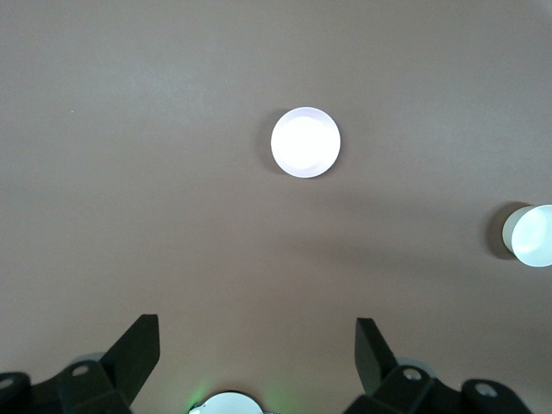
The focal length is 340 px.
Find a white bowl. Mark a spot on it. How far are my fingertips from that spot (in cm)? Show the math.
Where the fingertips would meet: at (257, 337), depth ≈ 16.4 cm
White bowl: at (530, 235), depth ≈ 62.9 cm
Ahead = object depth − fingertip depth = 62.9 − 16.4 = 46.5 cm
Right of the fingertips ≈ 48.9 cm
Down from the fingertips ≈ -1.6 cm
Total distance = √(ahead² + right² + down²) = √(46.5² + 48.9² + (-1.6)²) = 67.5 cm
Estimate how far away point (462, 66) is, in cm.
58.6
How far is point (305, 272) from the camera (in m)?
0.665
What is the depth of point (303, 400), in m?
0.728
